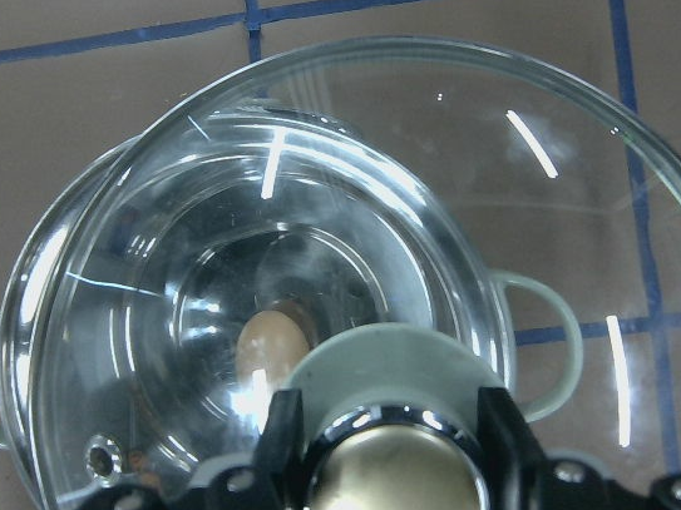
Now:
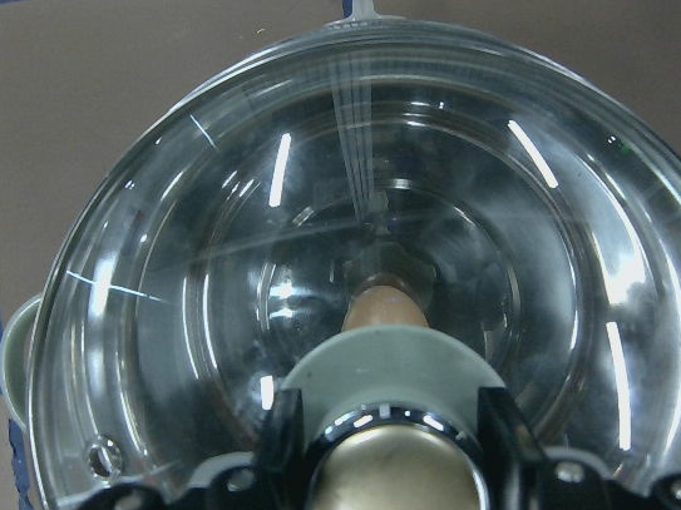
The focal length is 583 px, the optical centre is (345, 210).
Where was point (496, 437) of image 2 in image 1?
on the gripper
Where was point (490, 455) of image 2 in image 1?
on the gripper
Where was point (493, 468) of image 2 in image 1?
on the gripper
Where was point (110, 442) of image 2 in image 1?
moved
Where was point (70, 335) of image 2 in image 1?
out of view
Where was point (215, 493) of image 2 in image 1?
on the gripper
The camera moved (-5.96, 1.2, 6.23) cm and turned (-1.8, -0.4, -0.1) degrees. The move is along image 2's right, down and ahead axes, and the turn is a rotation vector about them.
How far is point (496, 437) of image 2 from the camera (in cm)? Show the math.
Match in image 1: it moves with the camera, so can't triangulate
Estimated depth: about 13.4 cm
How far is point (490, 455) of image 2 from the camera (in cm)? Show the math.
Match in image 1: it moves with the camera, so can't triangulate
Estimated depth: about 13.9 cm
